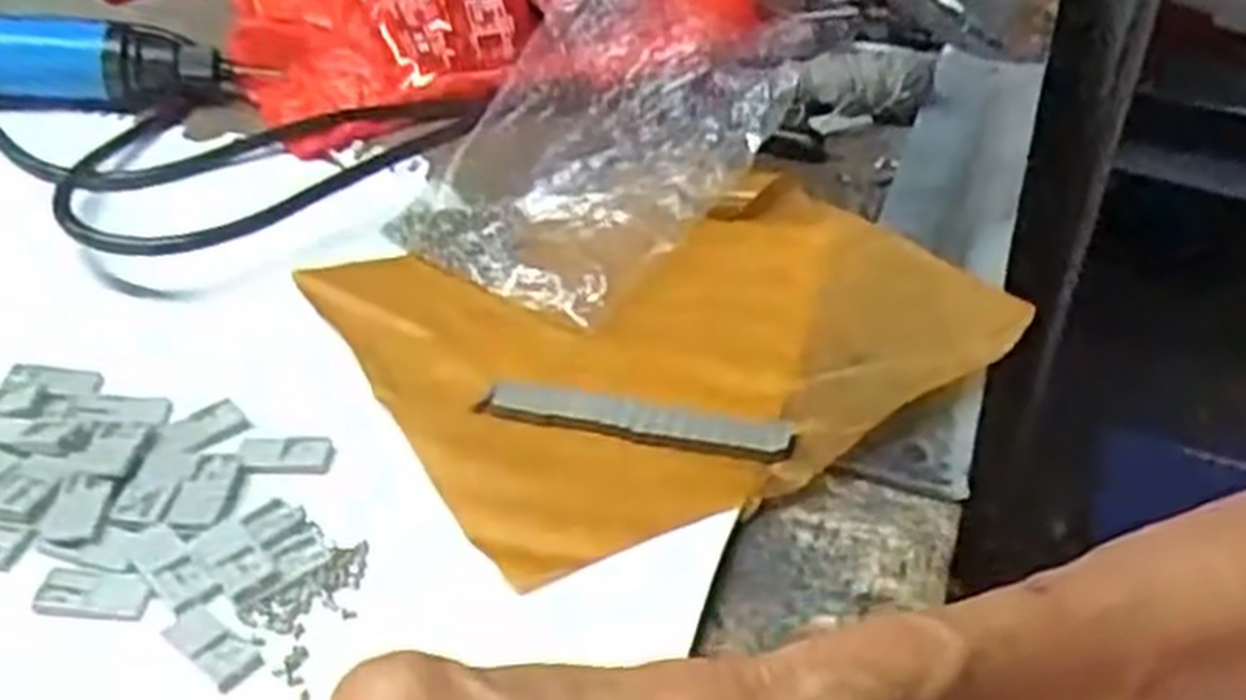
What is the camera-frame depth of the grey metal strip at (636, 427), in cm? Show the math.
Edges: (484, 394), (794, 446)
Physical size parallel to the image plane: about 9.8 cm
Apparent size = sqrt((794 - 484)^2 + (446 - 394)^2) = 314 px
Focal length: about 1200 px
Distance = focal length * physical size / apparent size = 1200 * 9.8 / 314 = 37.5 cm
